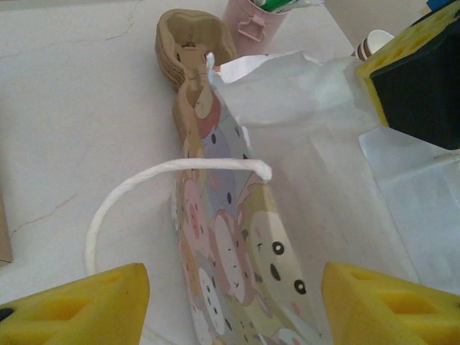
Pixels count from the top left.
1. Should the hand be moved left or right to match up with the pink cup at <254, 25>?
right
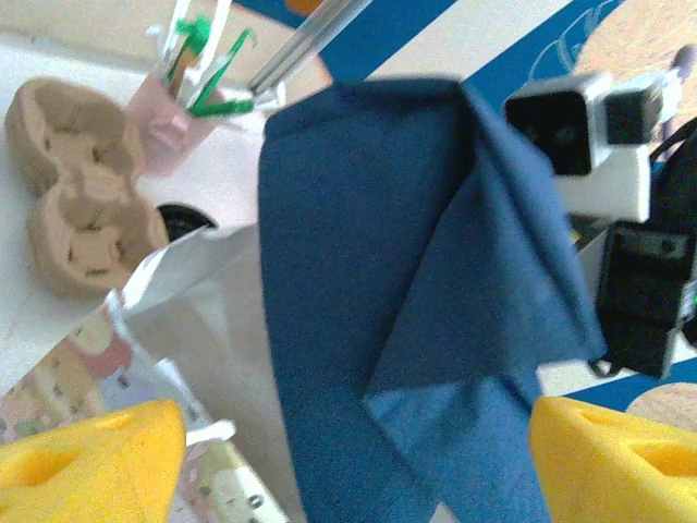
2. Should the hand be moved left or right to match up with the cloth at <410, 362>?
right
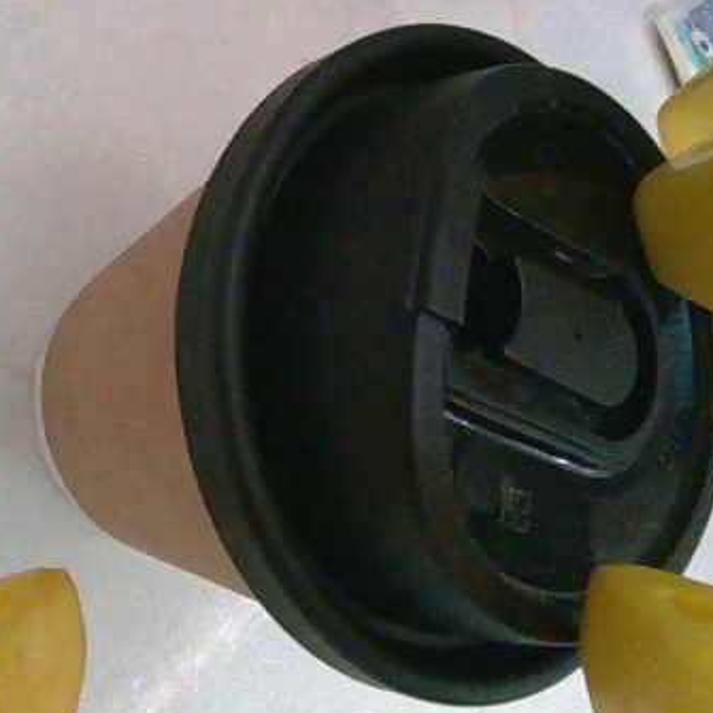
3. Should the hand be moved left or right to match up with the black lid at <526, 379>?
right
